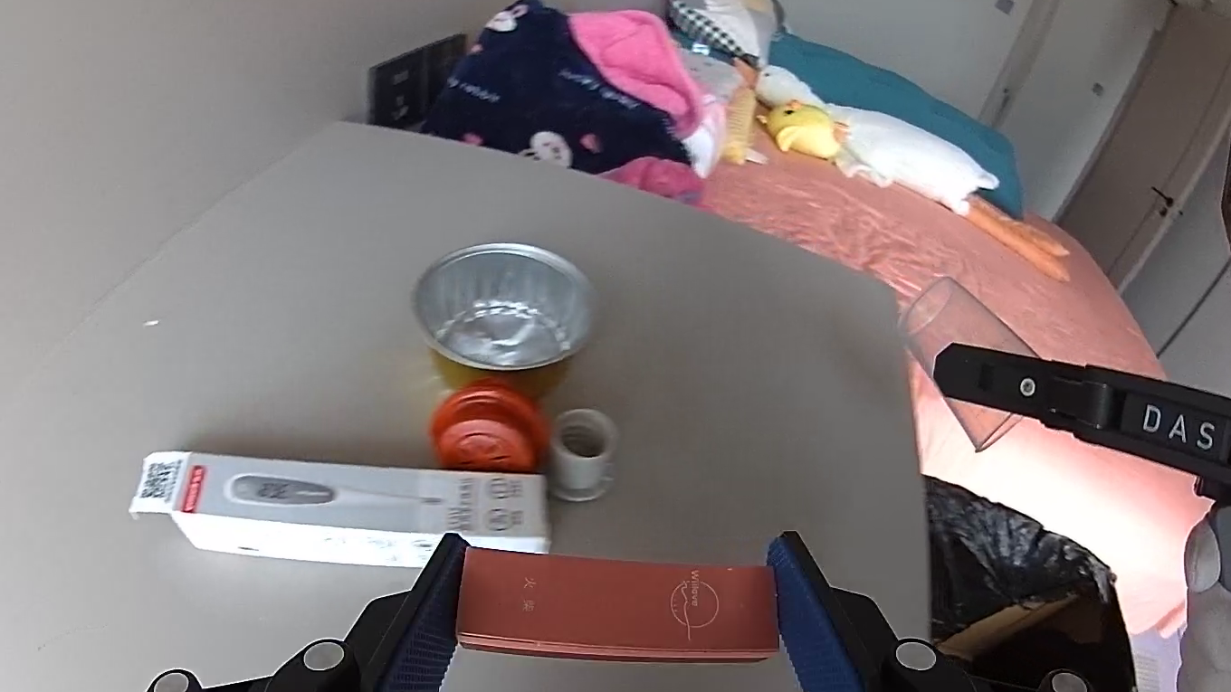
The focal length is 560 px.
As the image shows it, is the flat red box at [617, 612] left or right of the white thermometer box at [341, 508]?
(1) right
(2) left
(1) right
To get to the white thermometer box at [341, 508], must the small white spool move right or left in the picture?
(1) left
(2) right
(1) left
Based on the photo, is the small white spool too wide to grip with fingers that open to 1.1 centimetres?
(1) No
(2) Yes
(2) Yes
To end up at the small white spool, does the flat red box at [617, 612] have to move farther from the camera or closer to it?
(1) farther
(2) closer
(1) farther
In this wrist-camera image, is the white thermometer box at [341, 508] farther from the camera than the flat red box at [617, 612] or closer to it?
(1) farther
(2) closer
(1) farther
